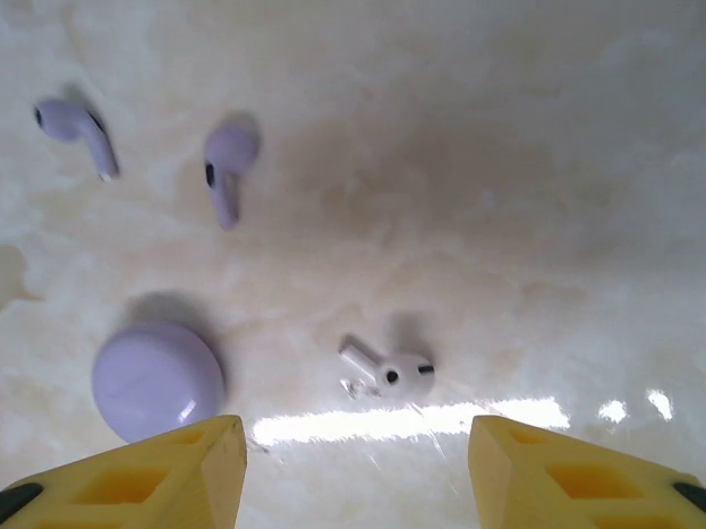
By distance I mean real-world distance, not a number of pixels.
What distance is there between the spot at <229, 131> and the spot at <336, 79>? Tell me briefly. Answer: Approximately 1.5 inches.
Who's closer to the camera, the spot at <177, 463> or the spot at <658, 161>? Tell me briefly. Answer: the spot at <177, 463>
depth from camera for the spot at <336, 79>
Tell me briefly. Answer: About 5.5 inches from the camera.
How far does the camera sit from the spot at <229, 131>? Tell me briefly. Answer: It's about 5.6 inches away.
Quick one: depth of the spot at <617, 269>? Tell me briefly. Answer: It's about 5.1 inches away.
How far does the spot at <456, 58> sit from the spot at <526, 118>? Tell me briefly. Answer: Somewhere around 1.1 inches.
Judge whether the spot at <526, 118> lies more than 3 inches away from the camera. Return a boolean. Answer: True
